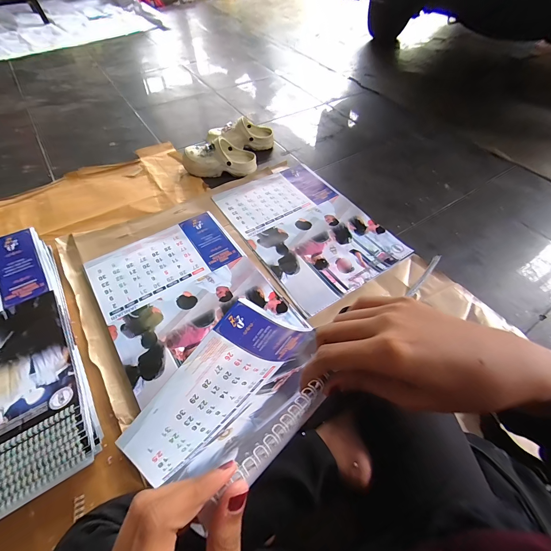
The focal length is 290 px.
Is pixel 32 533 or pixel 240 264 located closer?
pixel 32 533

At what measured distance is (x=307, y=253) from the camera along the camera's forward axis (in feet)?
2.726

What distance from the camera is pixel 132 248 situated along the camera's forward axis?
815mm

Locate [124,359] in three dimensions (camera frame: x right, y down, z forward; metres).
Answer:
(-0.327, 0.181, 0.623)

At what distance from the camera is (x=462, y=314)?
28.06 inches

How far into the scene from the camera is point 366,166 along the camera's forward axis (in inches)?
42.40

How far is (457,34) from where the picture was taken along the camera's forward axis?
6.546ft

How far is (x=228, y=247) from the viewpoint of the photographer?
2.698 feet

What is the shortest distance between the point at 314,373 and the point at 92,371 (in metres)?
0.592

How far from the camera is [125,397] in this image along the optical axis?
589mm

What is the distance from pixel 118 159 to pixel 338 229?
0.887 metres

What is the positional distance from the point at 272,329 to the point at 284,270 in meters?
0.188

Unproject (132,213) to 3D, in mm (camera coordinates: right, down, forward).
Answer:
(-450, -194, 904)

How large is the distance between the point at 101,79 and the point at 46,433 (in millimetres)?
1683

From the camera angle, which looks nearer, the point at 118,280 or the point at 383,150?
the point at 118,280

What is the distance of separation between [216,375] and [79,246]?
55.8 cm

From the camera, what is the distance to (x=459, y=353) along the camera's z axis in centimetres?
17.8

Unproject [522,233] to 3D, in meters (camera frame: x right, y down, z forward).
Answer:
(0.814, -0.138, 0.951)

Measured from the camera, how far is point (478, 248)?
34.27 inches

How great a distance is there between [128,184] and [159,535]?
1059 millimetres

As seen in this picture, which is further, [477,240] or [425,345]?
[477,240]

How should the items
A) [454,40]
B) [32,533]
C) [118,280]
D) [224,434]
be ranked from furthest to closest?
[454,40] → [118,280] → [32,533] → [224,434]

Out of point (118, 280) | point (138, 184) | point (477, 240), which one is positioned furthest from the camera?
point (138, 184)
